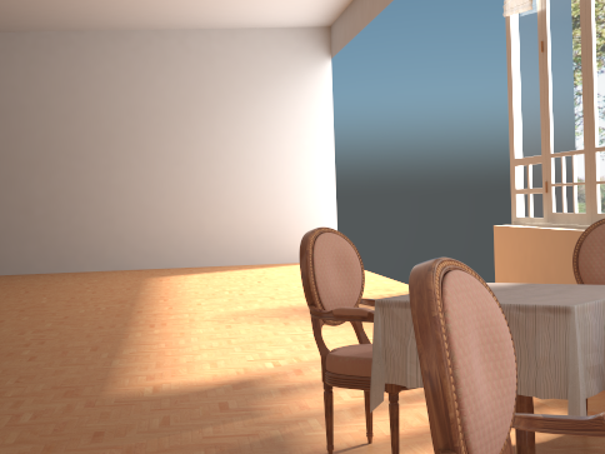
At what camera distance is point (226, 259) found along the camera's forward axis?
61.5 feet

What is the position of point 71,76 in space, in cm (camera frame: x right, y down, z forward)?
(-383, -249, 1839)

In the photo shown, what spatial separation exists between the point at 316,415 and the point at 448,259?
3.47 metres

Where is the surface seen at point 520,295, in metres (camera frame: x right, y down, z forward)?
(0.78, 0.25, 3.96)

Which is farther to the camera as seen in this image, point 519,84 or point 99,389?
point 519,84

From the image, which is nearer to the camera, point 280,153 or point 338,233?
point 338,233

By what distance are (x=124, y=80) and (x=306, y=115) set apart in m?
3.12

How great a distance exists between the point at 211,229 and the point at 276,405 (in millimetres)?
13121

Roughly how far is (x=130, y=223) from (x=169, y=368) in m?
11.6

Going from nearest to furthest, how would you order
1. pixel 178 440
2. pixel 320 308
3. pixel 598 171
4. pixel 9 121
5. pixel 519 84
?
pixel 320 308
pixel 178 440
pixel 598 171
pixel 519 84
pixel 9 121

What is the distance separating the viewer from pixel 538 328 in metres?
3.62

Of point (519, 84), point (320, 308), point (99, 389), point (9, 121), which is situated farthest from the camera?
point (9, 121)

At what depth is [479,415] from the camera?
6.24 ft

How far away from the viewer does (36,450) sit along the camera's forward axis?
4.82 meters

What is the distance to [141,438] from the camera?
5004 mm

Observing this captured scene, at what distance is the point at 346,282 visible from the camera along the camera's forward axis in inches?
184

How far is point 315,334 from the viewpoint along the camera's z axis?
453 cm

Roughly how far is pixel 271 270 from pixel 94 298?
449 centimetres

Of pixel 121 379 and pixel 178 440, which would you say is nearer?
pixel 178 440

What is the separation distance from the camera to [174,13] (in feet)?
55.8

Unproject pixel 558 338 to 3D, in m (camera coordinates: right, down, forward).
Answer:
(0.83, 0.36, 3.58)

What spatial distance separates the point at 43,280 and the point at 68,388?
10.4 meters

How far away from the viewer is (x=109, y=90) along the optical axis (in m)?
18.5
